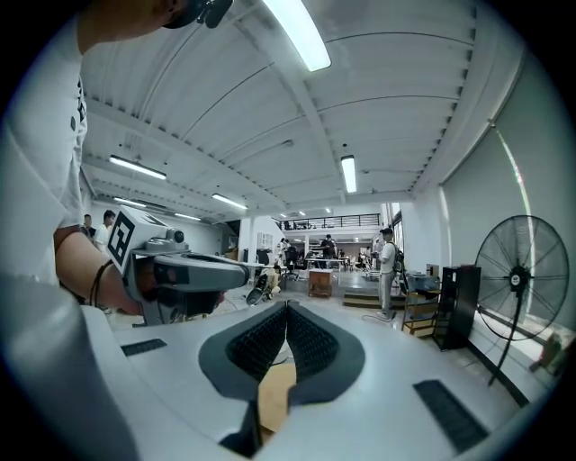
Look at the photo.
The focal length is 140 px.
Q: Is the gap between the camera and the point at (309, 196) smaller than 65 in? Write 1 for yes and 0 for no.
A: 0
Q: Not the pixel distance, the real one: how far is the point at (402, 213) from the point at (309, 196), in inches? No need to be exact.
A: 129 in
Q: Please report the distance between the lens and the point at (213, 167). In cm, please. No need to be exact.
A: 223 cm
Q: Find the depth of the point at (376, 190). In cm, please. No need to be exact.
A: 250 cm
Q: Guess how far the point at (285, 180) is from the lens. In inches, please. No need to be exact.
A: 121 in
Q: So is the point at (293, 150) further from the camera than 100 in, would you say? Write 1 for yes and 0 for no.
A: 0
